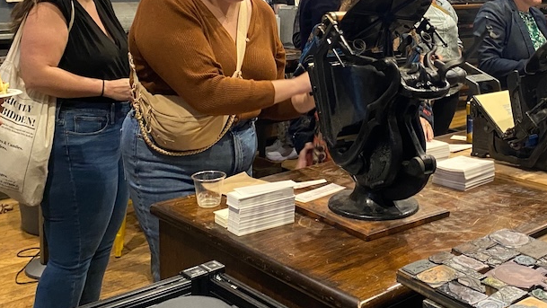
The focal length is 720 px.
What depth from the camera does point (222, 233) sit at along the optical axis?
1.67 m

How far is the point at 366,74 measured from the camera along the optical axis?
161cm

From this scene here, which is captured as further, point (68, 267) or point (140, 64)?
point (68, 267)

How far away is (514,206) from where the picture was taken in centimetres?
182

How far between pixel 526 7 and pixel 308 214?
2.21 metres

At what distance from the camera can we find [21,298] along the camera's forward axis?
339cm

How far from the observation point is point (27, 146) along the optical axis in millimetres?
2446

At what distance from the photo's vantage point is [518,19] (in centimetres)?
337

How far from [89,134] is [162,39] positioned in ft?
2.42

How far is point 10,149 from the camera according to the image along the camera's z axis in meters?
2.50

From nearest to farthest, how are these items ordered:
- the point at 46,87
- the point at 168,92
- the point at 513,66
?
the point at 168,92, the point at 46,87, the point at 513,66

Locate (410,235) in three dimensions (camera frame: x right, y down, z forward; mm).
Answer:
(313, 186, 1620)

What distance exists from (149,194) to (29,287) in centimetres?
166

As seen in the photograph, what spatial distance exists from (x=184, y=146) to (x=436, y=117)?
8.38ft

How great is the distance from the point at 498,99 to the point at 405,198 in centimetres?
79

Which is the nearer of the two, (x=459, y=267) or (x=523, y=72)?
(x=459, y=267)

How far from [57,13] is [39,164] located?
1.68 ft

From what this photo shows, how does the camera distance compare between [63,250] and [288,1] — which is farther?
[288,1]

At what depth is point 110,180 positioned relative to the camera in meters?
2.55

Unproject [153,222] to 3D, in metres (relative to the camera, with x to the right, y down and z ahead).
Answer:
(-0.35, 0.20, 2.19)

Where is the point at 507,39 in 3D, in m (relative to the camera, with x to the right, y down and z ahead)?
(1.13, -0.55, 3.36)

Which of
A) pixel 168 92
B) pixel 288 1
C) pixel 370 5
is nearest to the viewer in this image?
pixel 370 5

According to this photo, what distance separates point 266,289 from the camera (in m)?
1.54
